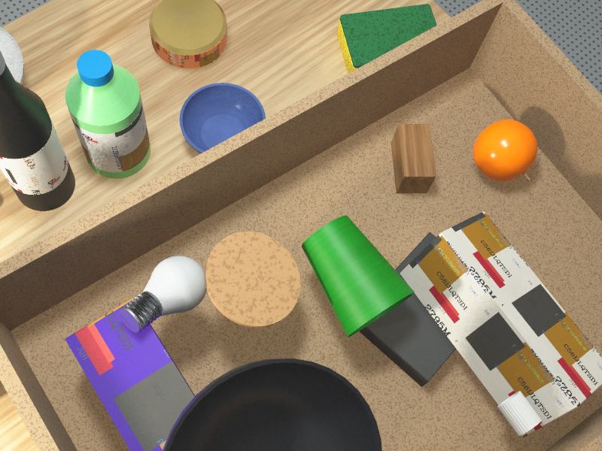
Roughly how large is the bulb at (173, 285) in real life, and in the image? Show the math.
Physical size ≈ 7.6 cm
Edge pixels: (119, 309), (204, 273)
Size in pixels = sqrt((204 - 119)^2 + (309 - 273)^2) = 92 px
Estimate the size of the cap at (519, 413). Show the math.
Physical size ≈ 3.2 cm
Edge pixels: (508, 397), (530, 428)
Size in pixels = sqrt((530 - 508)^2 + (428 - 397)^2) = 38 px
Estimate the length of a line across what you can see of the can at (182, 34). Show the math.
Physical size ≈ 8.2 cm
Edge pixels: (150, 34), (226, 34)
Size in pixels = 226 - 150 = 76 px
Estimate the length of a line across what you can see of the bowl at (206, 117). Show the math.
Physical size ≈ 8.4 cm
Edge pixels: (181, 131), (251, 93)
Size in pixels = sqrt((251 - 181)^2 + (131 - 93)^2) = 80 px
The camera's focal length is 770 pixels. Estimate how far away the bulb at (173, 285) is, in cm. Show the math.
Distance = focal length * physical size / size in pixels = 770 * 7.6 / 92 = 63.6 cm
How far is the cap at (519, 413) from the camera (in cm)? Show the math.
Distance = focal length * physical size / size in pixels = 770 * 3.2 / 38 = 64.8 cm
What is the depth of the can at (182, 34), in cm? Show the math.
Distance = focal length * physical size / size in pixels = 770 * 8.2 / 76 = 83.1 cm
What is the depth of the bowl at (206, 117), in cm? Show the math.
Distance = focal length * physical size / size in pixels = 770 * 8.4 / 80 = 80.8 cm
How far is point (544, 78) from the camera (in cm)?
79.0
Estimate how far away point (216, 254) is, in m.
0.666
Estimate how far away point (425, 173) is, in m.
0.786
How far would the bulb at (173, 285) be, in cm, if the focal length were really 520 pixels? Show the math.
Distance = focal length * physical size / size in pixels = 520 * 7.6 / 92 = 43.0 cm
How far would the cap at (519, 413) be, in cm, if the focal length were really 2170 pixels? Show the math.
Distance = focal length * physical size / size in pixels = 2170 * 3.2 / 38 = 182.7 cm
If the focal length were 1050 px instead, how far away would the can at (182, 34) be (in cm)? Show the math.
Distance = focal length * physical size / size in pixels = 1050 * 8.2 / 76 = 113.3 cm
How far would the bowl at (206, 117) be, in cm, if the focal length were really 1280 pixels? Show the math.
Distance = focal length * physical size / size in pixels = 1280 * 8.4 / 80 = 134.4 cm
